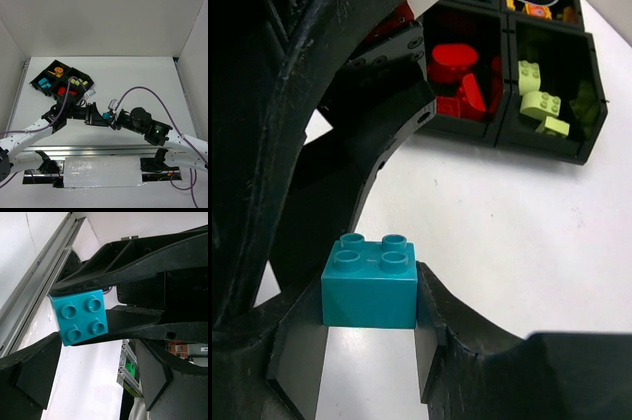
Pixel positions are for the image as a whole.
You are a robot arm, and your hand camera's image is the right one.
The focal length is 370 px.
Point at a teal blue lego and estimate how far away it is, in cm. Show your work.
Pixel: (369, 287)
Edges: (321, 280), (417, 280)
Span in the image = 417 − 321 = 96 px
Real span ≈ 3.1 cm
Depth = focal length × real span / span in the image = 370 × 3.1 / 96 = 11.9 cm
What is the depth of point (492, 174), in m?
0.464
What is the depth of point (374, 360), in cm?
35.1
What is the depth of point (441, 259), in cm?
40.5
